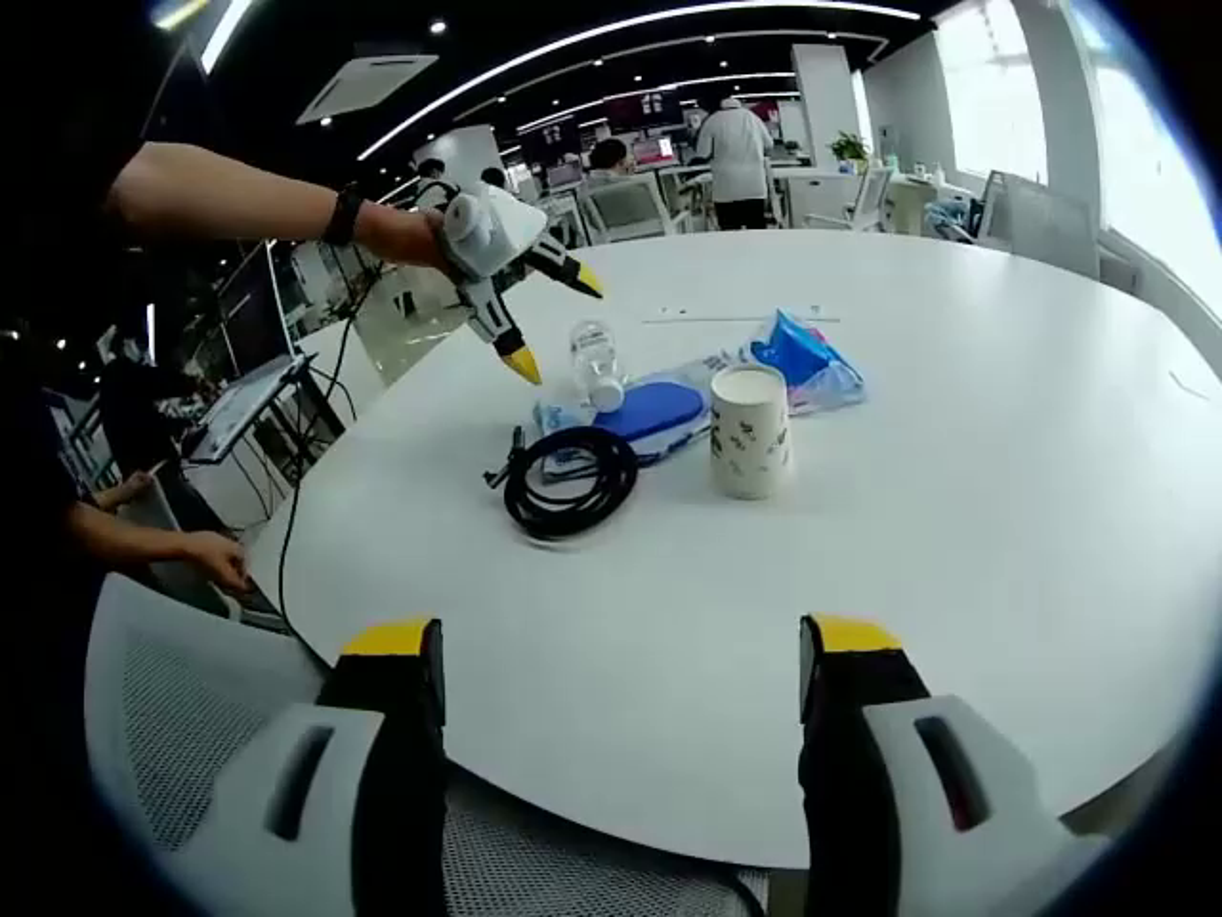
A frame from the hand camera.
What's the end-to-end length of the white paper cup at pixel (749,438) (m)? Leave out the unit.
0.095
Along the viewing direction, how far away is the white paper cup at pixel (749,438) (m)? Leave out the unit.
0.262
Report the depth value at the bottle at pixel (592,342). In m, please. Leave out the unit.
0.424
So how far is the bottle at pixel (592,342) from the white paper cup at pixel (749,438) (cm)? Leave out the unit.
22.6
